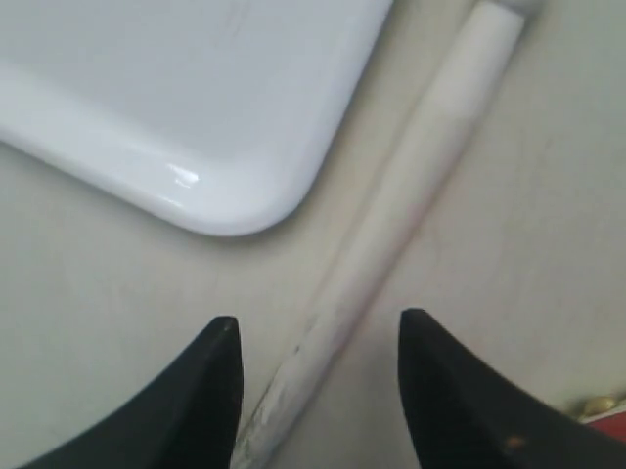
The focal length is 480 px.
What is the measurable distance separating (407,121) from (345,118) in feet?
0.051

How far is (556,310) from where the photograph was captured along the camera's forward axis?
0.133m

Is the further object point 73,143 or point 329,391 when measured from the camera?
point 329,391

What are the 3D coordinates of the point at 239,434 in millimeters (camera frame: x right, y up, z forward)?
(-28, -86, 192)

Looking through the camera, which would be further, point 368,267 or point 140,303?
point 140,303

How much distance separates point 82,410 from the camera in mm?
215

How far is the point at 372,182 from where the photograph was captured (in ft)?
0.427

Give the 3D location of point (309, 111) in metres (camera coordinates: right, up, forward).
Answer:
(0.000, 0.027, 0.124)

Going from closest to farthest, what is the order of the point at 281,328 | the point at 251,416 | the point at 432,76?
the point at 432,76 → the point at 281,328 → the point at 251,416

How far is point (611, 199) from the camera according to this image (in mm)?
116

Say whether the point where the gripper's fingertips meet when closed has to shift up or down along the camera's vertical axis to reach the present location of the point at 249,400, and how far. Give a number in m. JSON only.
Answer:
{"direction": "down", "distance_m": 0.036}

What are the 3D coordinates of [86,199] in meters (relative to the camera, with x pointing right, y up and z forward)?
(-0.073, 0.005, 0.158)

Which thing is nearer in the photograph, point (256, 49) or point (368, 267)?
point (256, 49)

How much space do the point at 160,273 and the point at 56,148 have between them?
0.167 ft

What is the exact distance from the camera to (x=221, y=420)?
9.9 cm

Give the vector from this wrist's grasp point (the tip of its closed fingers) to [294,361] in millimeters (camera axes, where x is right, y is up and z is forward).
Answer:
(-7, -15, 43)

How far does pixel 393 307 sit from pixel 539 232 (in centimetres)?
4.6

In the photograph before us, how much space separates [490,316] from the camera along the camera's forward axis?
0.139m

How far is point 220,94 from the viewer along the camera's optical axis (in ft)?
0.421

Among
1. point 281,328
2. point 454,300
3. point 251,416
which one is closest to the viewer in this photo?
point 454,300

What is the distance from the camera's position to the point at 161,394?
83 millimetres

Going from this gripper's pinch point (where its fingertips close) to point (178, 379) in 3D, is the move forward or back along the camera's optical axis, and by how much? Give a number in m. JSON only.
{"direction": "back", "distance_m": 0.033}

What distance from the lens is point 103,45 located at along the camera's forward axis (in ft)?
0.426

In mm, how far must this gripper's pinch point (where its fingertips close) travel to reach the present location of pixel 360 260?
32

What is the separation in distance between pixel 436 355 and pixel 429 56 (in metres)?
0.066

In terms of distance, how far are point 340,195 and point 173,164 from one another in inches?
1.98

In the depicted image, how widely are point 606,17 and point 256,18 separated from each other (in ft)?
0.249
